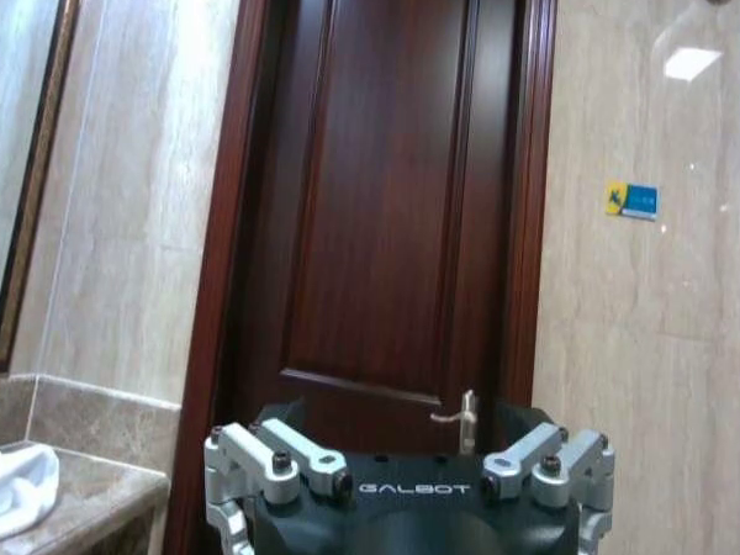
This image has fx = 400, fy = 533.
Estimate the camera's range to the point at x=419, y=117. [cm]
113.3 cm
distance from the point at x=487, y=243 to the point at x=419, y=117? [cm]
32.9 cm
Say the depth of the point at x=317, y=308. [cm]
109.7 cm
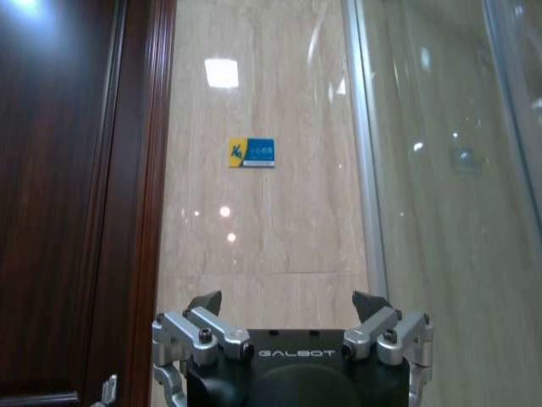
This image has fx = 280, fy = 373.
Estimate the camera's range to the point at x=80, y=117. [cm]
80.2 cm
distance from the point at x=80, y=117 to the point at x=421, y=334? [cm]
95.4 cm
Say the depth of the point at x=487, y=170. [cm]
40.9 cm
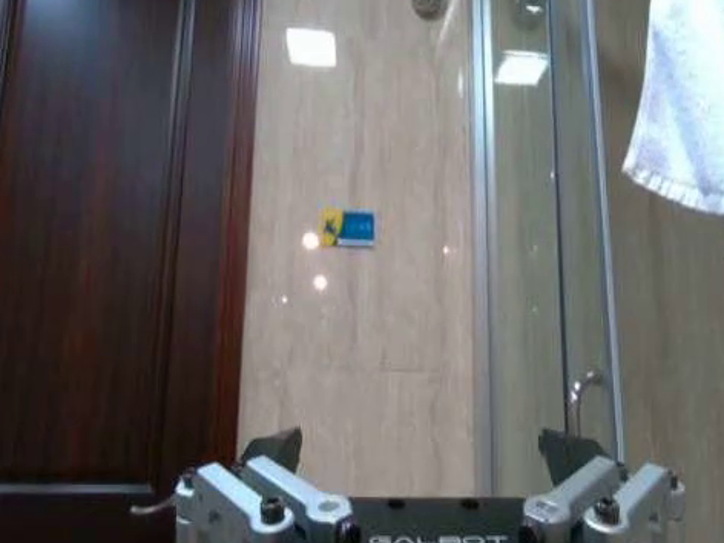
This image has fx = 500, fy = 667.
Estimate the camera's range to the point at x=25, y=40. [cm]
127.9 cm
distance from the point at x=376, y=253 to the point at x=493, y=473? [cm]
43.0 cm
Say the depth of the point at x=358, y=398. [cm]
106.6 cm
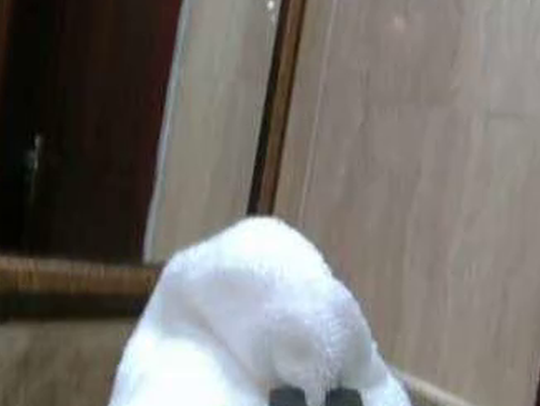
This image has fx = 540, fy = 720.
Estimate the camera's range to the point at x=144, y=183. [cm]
110.8 cm
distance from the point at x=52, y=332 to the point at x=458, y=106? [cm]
55.2 cm
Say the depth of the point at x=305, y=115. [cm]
88.1 cm
